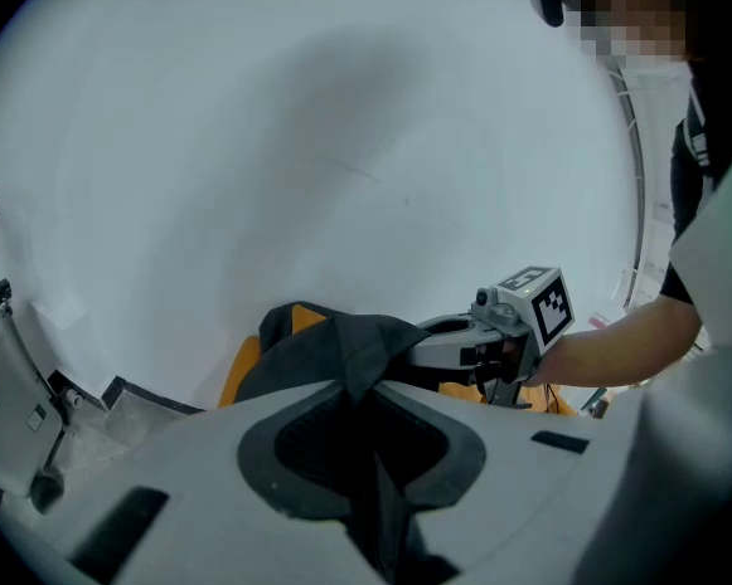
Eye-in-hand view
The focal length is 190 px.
how far away is the surface at [243, 174] from the camera in this shot
A. 253 mm
B. 475 mm

A

Give me the range from the camera to the surface at [242, 373].
A. 302 mm
B. 126 mm
C. 468 mm
D. 195 mm

A

Range to the surface at [199, 227]?
A. 541 mm
B. 263 mm

B

